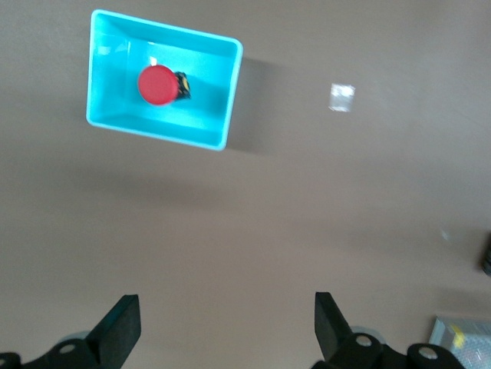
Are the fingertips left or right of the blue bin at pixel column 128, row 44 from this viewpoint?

Right.

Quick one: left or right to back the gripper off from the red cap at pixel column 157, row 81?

Right.

